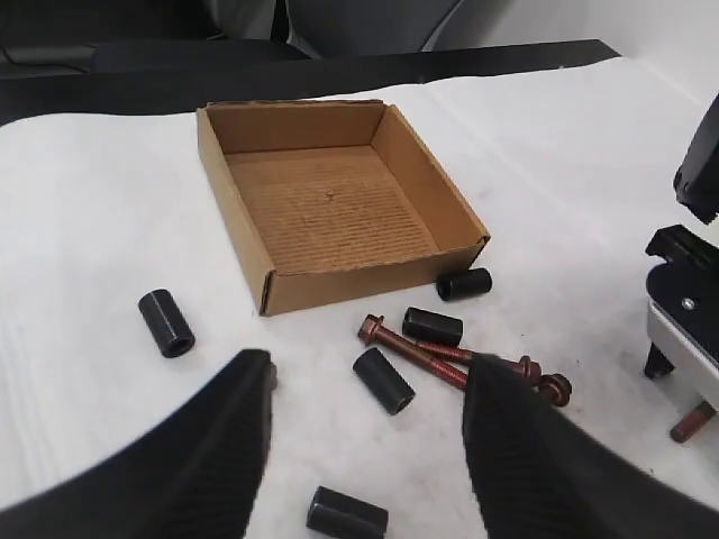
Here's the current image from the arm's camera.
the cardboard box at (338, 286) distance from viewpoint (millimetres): 327
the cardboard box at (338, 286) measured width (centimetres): 15.9
